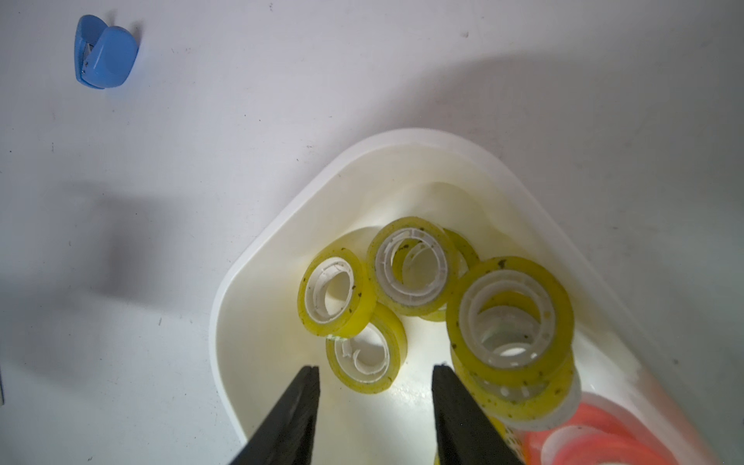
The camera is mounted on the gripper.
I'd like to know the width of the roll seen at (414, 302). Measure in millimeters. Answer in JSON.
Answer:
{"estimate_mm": 44}
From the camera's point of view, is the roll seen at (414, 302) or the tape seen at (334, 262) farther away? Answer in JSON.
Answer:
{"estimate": "tape"}
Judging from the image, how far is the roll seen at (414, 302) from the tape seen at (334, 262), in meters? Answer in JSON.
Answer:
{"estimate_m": 0.059}
